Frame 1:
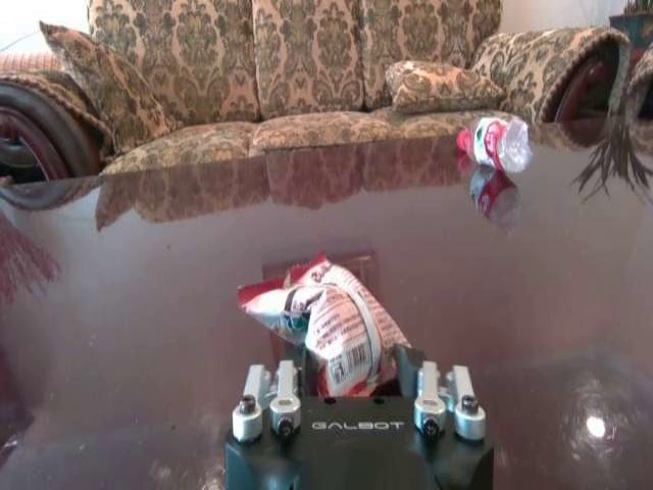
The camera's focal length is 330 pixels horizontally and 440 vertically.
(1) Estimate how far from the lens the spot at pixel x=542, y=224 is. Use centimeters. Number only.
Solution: 41.1
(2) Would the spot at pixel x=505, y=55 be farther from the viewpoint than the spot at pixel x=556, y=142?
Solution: Yep.
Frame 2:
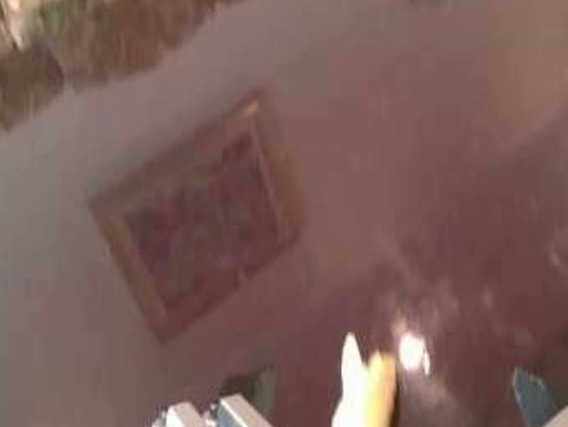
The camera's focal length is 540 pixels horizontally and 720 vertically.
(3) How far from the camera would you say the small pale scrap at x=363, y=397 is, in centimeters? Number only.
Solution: 25.0
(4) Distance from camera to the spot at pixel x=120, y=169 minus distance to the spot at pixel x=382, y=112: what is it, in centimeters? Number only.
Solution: 7.1
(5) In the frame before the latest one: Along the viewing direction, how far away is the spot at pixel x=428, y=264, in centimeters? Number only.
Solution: 35.4
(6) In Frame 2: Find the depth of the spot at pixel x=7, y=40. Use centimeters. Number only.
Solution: 112.7
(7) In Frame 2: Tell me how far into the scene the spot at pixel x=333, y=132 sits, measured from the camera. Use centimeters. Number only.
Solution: 42.0
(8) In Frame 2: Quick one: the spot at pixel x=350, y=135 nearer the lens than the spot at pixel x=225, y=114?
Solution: Yep.
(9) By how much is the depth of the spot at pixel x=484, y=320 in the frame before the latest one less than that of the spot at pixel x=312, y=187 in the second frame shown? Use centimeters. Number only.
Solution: 10.4
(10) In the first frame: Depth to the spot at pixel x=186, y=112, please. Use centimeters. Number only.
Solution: 157.6
